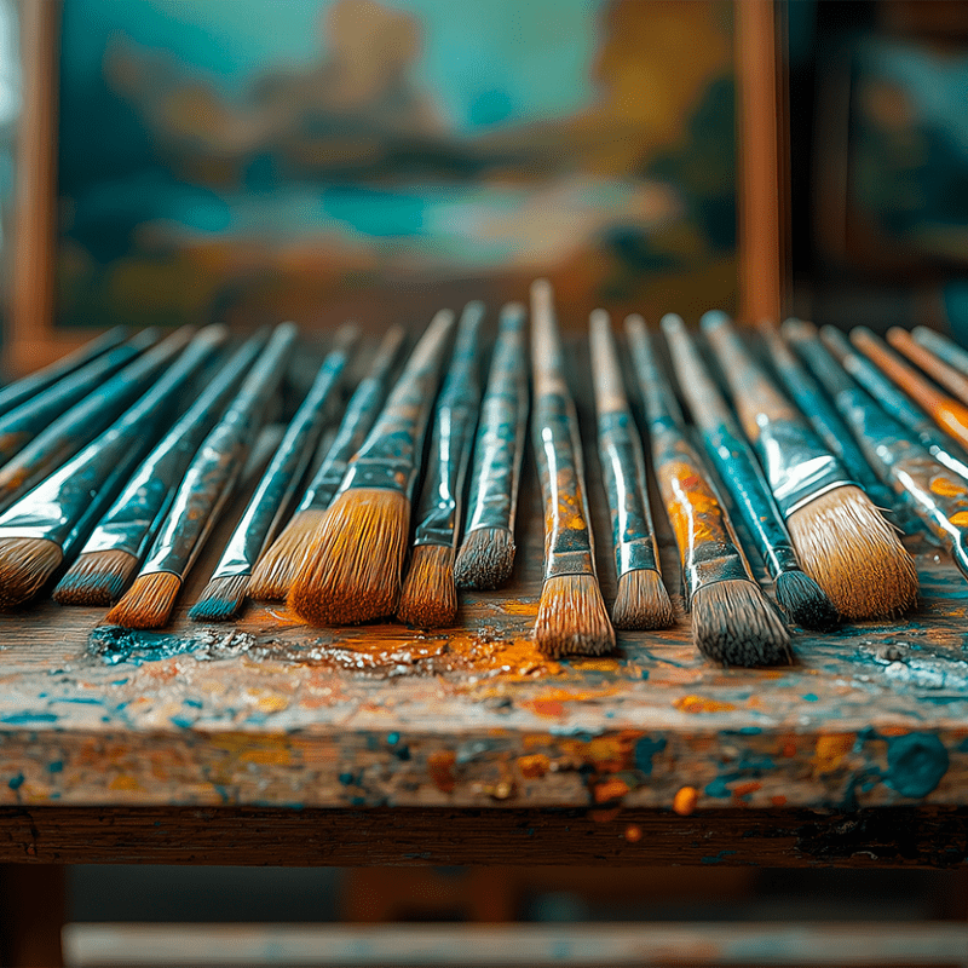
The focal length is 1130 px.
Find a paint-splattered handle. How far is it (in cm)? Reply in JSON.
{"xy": [501, 430], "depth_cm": 34.2}
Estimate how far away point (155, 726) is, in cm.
23.9
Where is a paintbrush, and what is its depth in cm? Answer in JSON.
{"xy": [564, 501], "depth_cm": 30.4}
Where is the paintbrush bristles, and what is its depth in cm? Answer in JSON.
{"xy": [854, 554], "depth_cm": 27.5}
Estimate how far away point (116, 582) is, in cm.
28.7
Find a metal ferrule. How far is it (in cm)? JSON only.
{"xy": [626, 493], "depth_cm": 31.1}
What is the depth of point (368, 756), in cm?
23.9
